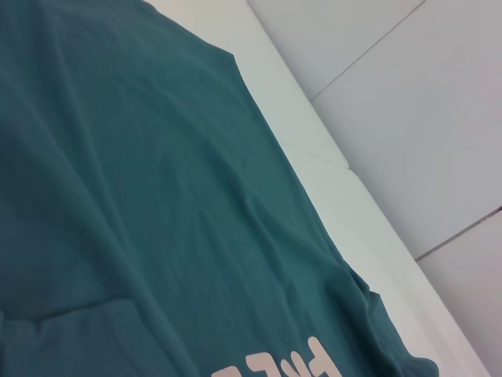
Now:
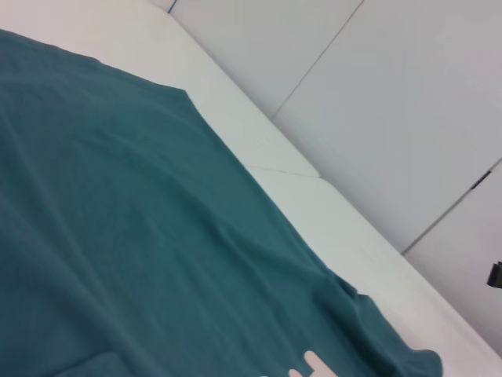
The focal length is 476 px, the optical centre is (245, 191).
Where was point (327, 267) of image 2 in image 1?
[343, 259]
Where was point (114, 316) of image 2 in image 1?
[134, 264]
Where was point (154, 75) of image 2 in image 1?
[205, 34]
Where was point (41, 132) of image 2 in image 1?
[89, 69]
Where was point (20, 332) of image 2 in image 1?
[43, 262]
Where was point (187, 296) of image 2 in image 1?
[205, 259]
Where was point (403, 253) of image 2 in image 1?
[417, 259]
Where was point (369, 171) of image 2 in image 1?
[400, 172]
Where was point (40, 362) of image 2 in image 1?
[59, 295]
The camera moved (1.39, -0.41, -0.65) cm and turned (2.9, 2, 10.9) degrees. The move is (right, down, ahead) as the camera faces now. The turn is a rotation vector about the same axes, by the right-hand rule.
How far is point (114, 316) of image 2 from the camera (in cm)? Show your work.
In image 1: (134, 264)
Lens distortion: small
Corrected for the turn = (134, 264) rotated by (-2.9, -2, -10.9) degrees = (134, 311)
Parallax in x = 134 - 114 = 20 px
Pixels from centre = 134 - 245 = -111 px
Depth = (focal length * move right - pixels from centre * move ahead) / parallax = (476 * 1.39 - (-111) * (-0.65)) / 20 = (661.64 - 72.15) / 20 = 589.49 / 20 = 29.5 cm
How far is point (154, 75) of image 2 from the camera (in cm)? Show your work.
In image 1: (205, 34)
Lens distortion: small
Corrected for the turn = (205, 34) rotated by (-2.9, -2, -10.9) degrees = (163, 71)
Parallax in x = 163 - 154 = 9 px, too small to triangulate
Depth by eye ~ 74.0 cm
